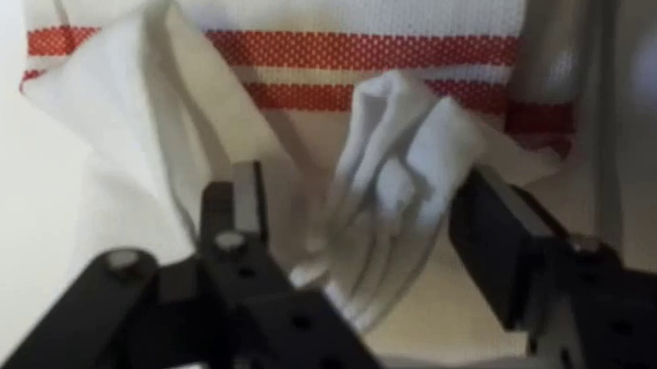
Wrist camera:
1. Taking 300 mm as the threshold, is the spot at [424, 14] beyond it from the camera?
no
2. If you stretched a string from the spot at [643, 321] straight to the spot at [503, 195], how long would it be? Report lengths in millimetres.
51 mm
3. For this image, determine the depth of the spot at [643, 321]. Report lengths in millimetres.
107 mm
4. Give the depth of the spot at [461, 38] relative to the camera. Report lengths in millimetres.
176 mm
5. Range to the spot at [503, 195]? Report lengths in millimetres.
154 mm
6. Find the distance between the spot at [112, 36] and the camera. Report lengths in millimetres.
157 mm
